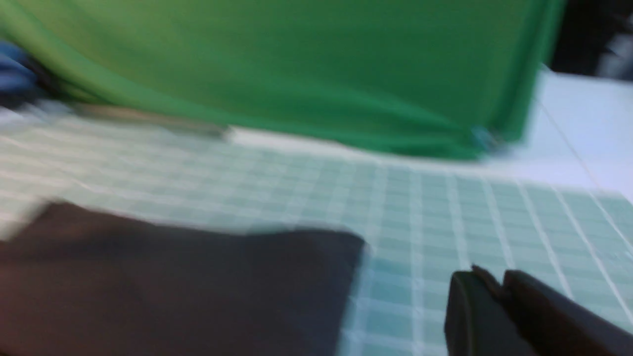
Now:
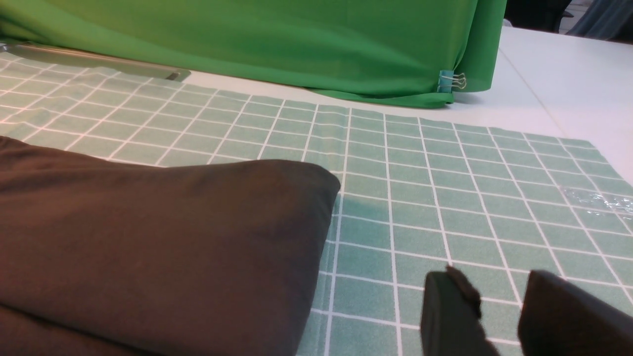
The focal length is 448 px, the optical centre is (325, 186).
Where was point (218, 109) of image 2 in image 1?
[256, 167]
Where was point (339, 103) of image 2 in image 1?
[371, 160]
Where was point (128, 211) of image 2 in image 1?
[172, 271]
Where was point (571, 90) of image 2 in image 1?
[607, 141]
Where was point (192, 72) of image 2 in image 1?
[233, 129]
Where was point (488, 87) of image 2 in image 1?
[523, 141]
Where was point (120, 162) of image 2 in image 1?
[166, 225]
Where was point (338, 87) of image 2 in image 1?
[369, 142]
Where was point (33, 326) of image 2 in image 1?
out of view
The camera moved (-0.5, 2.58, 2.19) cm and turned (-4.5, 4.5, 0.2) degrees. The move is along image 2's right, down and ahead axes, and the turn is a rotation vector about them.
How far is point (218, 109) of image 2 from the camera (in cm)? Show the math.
In image 1: (256, 167)
Lens distortion: small
Without the rotation = (256, 167) rotated by (4.5, -4.5, -0.2) degrees = (219, 131)
Disparity in y = 131 - 109 = 22 px
Pixels from centre = 131 - 186 = -55 px
Depth = (focal length * move down - pixels from centre * move ahead) / disparity = (448 * 2.58 - (-55) * 2.19) / 22 = (1155.84 - (-120.45)) / 22 = 1276.29 / 22 = 58.0 cm
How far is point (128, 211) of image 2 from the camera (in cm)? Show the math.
In image 1: (172, 271)
Lens distortion: small
Without the rotation = (172, 271) rotated by (4.5, -4.5, -0.2) degrees = (134, 238)
Disparity in y = 238 - 211 = 27 px
Pixels from centre = 238 - 186 = 52 px
Depth = (focal length * move down - pixels from centre * move ahead) / disparity = (448 * 2.58 - 52 * 2.19) / 27 = (1155.84 - 113.88) / 27 = 1041.96 / 27 = 38.6 cm
